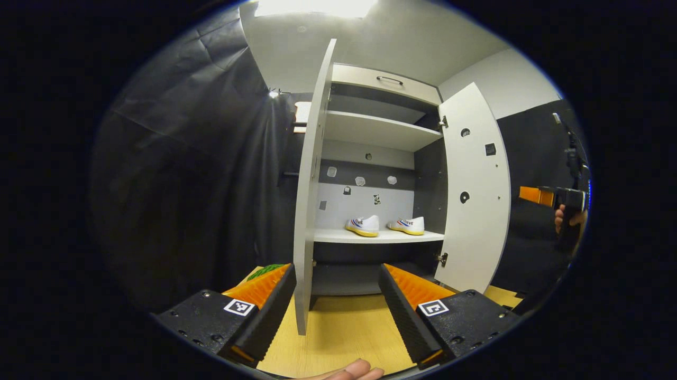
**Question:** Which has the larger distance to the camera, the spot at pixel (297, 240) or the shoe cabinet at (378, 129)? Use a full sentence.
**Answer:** In terms of distance to the camera, between the spot at pixel (297, 240) and the shoe cabinet at (378, 129) the larger belongs to the shoe cabinet at (378, 129).

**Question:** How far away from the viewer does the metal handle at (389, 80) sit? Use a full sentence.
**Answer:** The distance from the camera to the metal handle at (389, 80) comes out to 0.55 m.

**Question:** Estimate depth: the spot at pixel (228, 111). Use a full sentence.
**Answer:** The spot at pixel (228, 111) is at a depth of 0.54 m.

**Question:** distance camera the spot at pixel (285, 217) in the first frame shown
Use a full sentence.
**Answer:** The spot at pixel (285, 217) in the first frame shown appears at a camera distance of 0.98 m.

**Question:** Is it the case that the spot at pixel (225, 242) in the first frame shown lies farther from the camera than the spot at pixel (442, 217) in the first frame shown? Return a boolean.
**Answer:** True

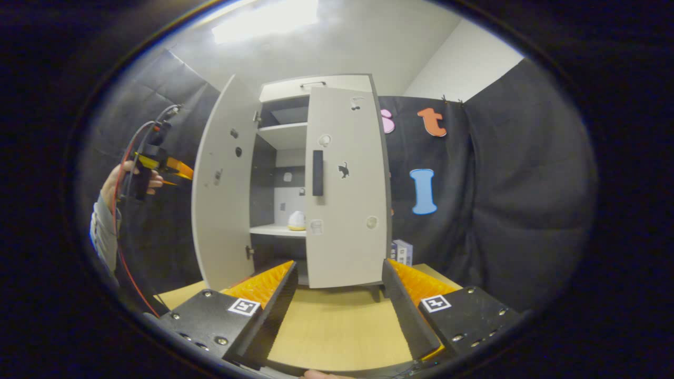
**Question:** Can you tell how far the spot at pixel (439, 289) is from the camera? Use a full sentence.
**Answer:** The depth of the spot at pixel (439, 289) is 0.08 m.

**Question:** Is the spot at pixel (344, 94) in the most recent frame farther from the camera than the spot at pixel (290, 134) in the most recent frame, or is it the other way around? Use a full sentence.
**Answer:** Of the spot at pixel (344, 94) in the most recent frame and the spot at pixel (290, 134) in the most recent frame, the more remote from the camera is the spot at pixel (290, 134) in the most recent frame.

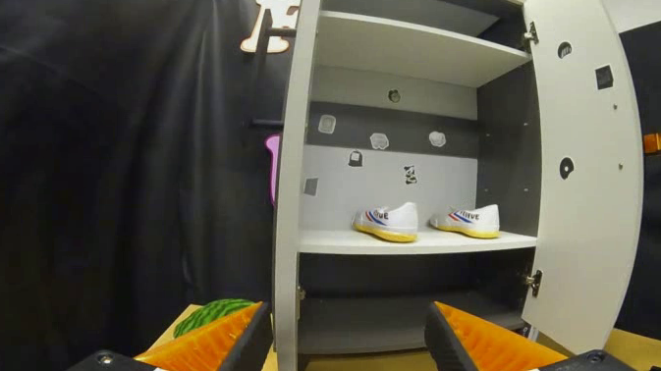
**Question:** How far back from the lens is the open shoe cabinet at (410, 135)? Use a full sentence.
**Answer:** Relative to the camera, the open shoe cabinet at (410, 135) sits at a depth of 0.77 m.

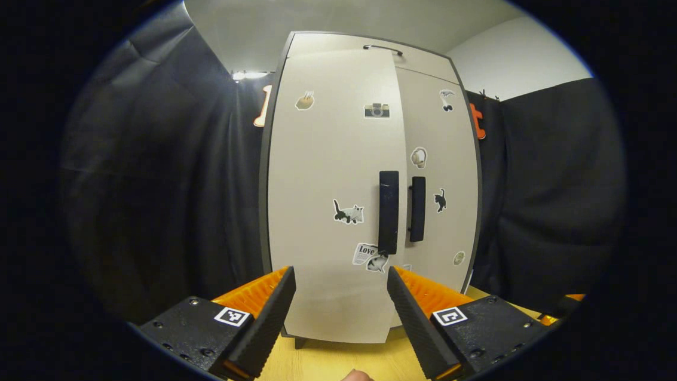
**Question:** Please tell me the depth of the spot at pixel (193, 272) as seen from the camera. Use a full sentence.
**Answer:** The z-distance from the camera to the spot at pixel (193, 272) is 0.52 m.

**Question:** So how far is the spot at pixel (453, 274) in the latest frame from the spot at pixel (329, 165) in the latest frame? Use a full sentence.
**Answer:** From the spot at pixel (453, 274) in the latest frame to the spot at pixel (329, 165) in the latest frame it is 0.46 m.

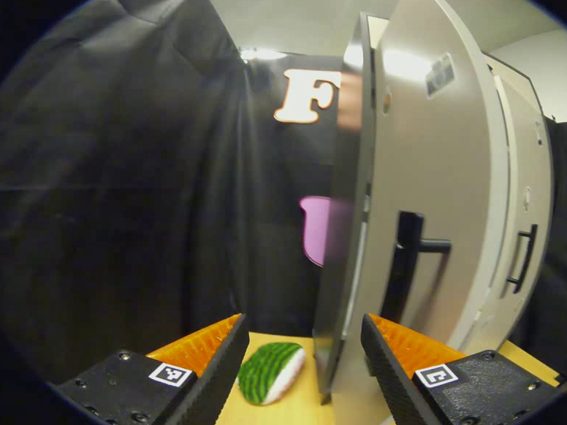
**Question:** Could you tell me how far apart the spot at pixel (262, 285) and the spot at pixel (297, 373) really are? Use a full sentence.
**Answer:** The actual distance between the spot at pixel (262, 285) and the spot at pixel (297, 373) is close to 0.50 m.

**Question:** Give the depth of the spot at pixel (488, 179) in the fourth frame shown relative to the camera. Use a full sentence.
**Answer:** In camera coordinates, the spot at pixel (488, 179) in the fourth frame shown has a depth of 0.89 m.

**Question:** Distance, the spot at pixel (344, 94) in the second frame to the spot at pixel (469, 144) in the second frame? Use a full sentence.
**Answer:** distance from the spot at pixel (344, 94) in the second frame to the spot at pixel (469, 144) in the second frame is roughly 0.93 m

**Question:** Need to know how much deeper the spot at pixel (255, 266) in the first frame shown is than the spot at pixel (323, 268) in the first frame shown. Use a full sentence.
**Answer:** The range offset of the spot at pixel (255, 266) in the first frame shown beyond the spot at pixel (323, 268) in the first frame shown is 0.29 m.

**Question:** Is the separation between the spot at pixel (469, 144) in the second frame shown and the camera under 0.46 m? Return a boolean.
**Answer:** False

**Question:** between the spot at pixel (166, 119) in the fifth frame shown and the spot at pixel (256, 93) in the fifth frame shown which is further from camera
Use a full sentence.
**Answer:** Out of the spot at pixel (166, 119) in the fifth frame shown and the spot at pixel (256, 93) in the fifth frame shown, the one further from the camera is the spot at pixel (256, 93) in the fifth frame shown.

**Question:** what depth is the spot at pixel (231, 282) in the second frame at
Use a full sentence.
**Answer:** The spot at pixel (231, 282) in the second frame sits 0.37 m from the camera.

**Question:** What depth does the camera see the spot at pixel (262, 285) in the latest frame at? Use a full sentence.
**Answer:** Seen from the camera, the spot at pixel (262, 285) in the latest frame lies at a depth of 0.95 m.

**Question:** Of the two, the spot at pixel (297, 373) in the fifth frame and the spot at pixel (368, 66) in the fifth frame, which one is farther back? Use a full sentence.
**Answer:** Of the pair the spot at pixel (297, 373) in the fifth frame and the spot at pixel (368, 66) in the fifth frame, the one farther out is the spot at pixel (297, 373) in the fifth frame.

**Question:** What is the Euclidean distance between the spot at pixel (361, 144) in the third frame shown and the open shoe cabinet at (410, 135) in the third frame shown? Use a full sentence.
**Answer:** The real-world distance between the spot at pixel (361, 144) in the third frame shown and the open shoe cabinet at (410, 135) in the third frame shown is approximately 0.13 m.

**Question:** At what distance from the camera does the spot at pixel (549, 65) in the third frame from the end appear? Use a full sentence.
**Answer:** The spot at pixel (549, 65) in the third frame from the end has a depth from the camera of 0.47 m.

